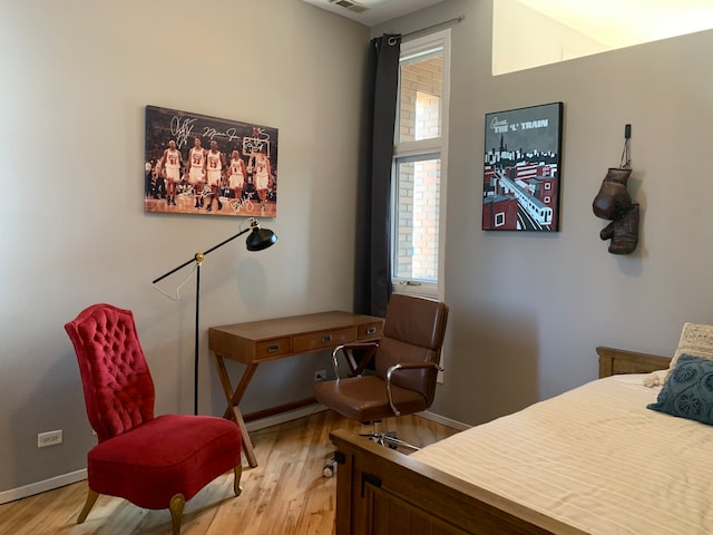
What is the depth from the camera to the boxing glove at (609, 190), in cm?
294.1
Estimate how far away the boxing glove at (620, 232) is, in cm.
296.1
